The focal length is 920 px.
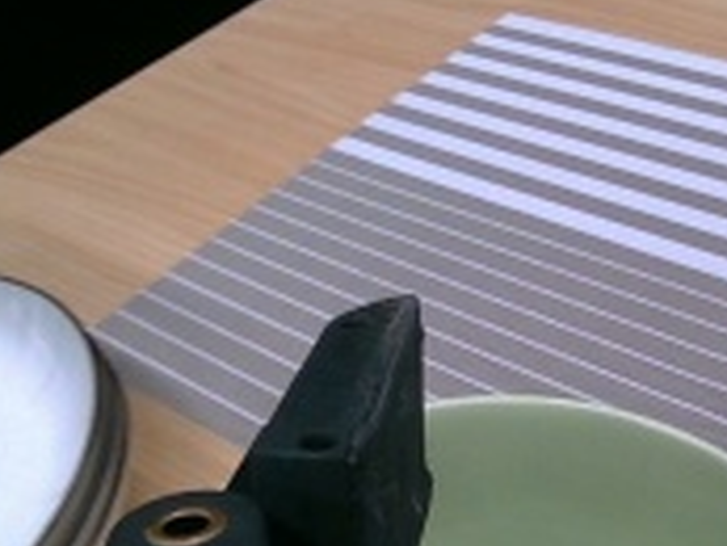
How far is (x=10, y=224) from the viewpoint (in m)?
0.445

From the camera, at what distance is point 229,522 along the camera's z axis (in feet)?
0.238

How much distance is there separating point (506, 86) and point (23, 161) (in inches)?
9.44

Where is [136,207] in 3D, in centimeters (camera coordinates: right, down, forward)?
(-9.8, -2.8, 43.5)

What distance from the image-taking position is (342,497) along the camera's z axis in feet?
0.246

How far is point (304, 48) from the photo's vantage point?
0.530 meters

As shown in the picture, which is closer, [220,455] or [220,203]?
[220,455]

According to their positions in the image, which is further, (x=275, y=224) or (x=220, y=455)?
(x=275, y=224)

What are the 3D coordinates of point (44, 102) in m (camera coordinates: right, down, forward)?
(-0.407, -0.219, 1.305)

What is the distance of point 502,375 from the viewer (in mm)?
310

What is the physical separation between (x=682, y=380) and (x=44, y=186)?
0.316m

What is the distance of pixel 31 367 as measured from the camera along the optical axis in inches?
12.63

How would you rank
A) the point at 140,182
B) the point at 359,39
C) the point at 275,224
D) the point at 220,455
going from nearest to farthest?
the point at 220,455, the point at 275,224, the point at 140,182, the point at 359,39

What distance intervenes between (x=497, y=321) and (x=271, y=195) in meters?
0.136

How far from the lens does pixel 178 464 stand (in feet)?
1.022

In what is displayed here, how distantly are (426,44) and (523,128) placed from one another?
0.108m

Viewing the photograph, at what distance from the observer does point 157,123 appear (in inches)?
19.38

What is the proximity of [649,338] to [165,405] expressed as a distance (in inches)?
6.73

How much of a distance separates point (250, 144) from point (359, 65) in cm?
8.3

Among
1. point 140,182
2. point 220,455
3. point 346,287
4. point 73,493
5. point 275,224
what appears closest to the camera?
point 73,493

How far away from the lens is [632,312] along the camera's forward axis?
1.046ft

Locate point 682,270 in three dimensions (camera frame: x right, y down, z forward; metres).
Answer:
(0.120, -0.001, 0.331)

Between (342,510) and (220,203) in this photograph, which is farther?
(220,203)
